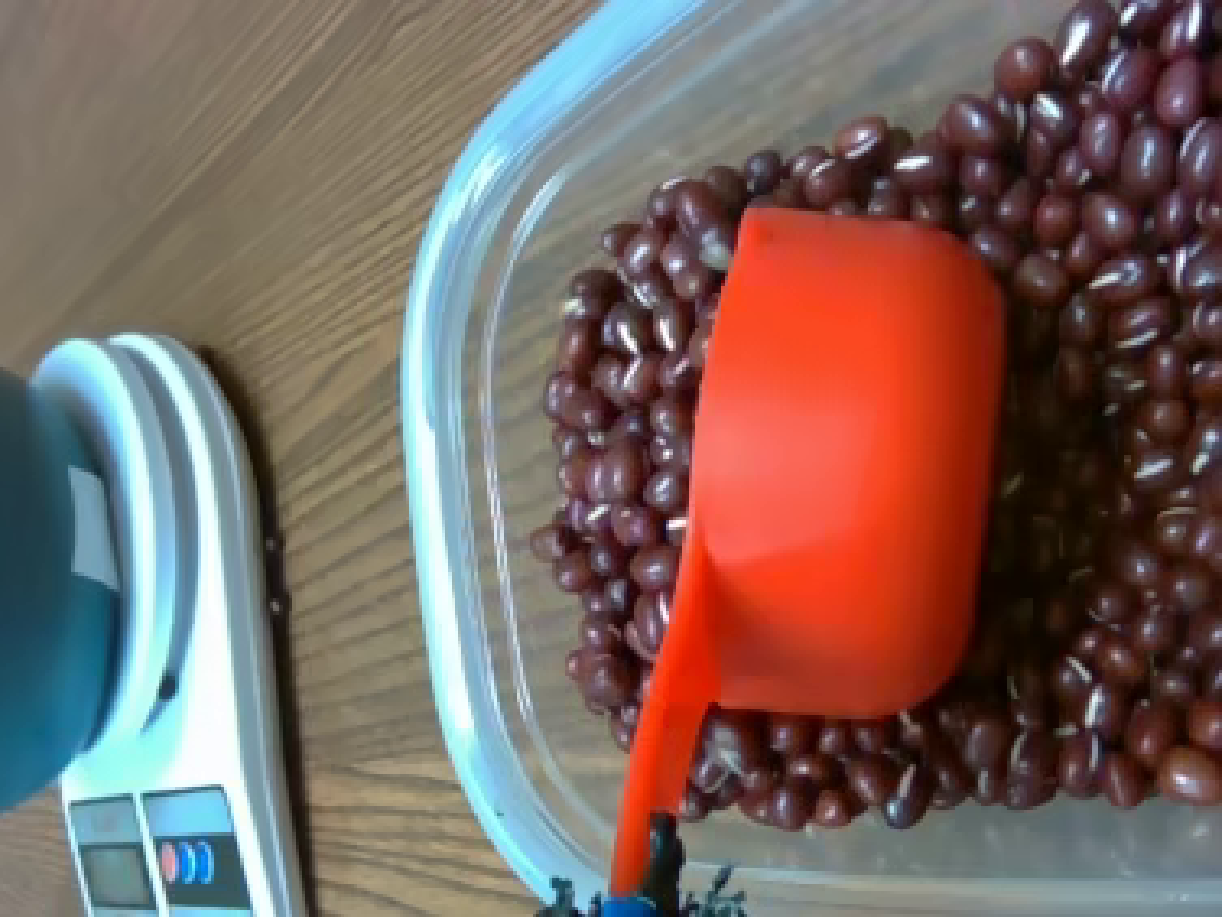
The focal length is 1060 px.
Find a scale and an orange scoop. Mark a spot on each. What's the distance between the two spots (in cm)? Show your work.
Scale: pixel (173, 785), depth: about 34.2 cm
Orange scoop: pixel (853, 359), depth: about 11.1 cm
Offset across the image: about 20.0 cm
Depth offset = 34.2 - 11.1 = 23.1 cm
Straight-line distance = sqrt(offset across the image^2 + depth offset^2) = sqrt(20.0^2 + 23.1^2) = 30.6 cm
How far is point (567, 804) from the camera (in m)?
0.146
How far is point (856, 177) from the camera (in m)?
0.139
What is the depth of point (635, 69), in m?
0.130
